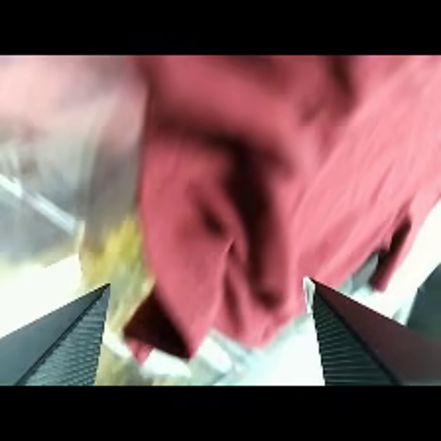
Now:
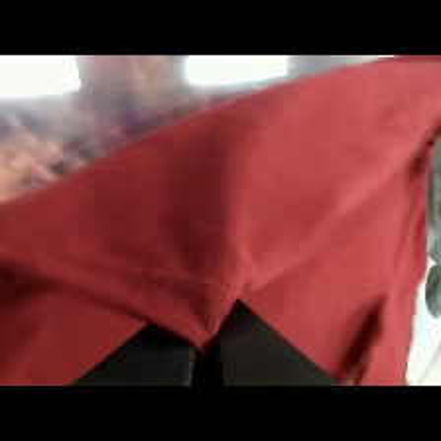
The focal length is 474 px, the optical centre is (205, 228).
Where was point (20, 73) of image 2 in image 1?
out of view
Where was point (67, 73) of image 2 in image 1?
out of view
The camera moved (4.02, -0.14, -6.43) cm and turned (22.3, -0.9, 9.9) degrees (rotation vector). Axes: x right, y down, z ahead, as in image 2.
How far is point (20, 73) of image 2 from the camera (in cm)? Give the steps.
Match in image 1: out of view, so can't triangulate
Depth by eye ≈ 22.0 cm
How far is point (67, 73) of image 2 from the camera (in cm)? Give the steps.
Match in image 1: out of view, so can't triangulate
Depth by eye ≈ 23.8 cm
